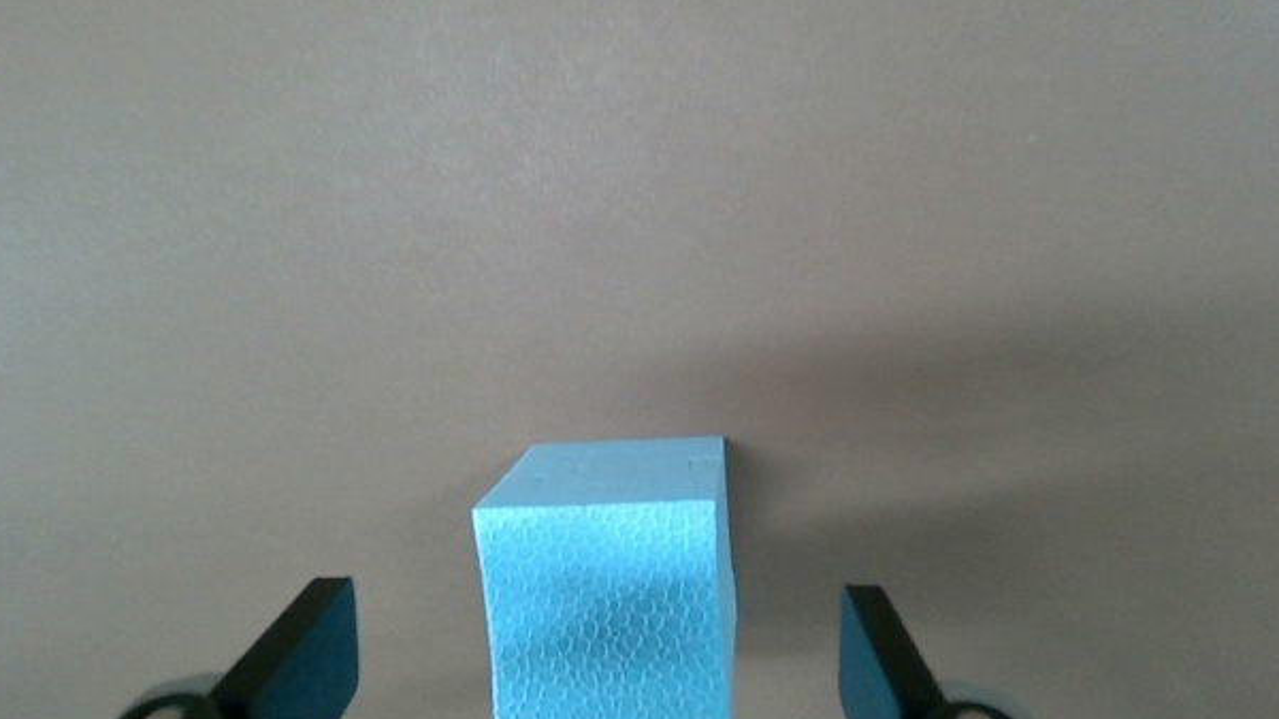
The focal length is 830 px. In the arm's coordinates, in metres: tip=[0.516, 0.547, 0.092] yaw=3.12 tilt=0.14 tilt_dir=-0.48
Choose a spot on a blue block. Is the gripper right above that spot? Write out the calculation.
Blue block: at (612, 615)
Where the gripper would land: (628, 546)
Gap right in the image ≈ -0.005 m
Gap up in the image ≈ -0.016 m
Image right, in the arm's axes = (cos(yaw), sin(yaw)) = (cos(3.12), sin(3.12)) = (-1.000, 0.022)
Image up, in the arm's axes = (-sin(yaw), cos(yaw)) = (-0.022, -1.000)
Move = gap right × image right + gap up × image up = -0.005 × (-1.000, 0.022) + (-0.016) × (-0.022, -1.000) = (0.005, 0.016) m
New position = tip + move = (0.516, 0.547) + (0.005, 0.016) = (0.521, 0.563) m
Length of the move = √(0.005² + 0.016²) = 0.017 m
Lined up (within 0.02 m)? 0.017 < 0.02, so yes
